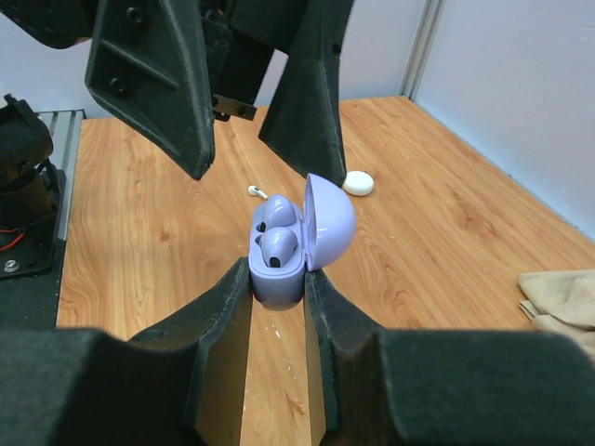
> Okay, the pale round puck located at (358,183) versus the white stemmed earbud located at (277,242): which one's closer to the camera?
That's the white stemmed earbud.
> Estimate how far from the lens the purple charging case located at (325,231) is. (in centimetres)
Close to 12.1 cm.
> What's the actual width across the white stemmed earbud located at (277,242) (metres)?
It's about 0.013 m across.
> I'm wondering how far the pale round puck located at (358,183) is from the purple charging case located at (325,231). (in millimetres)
I'd say 451 mm.
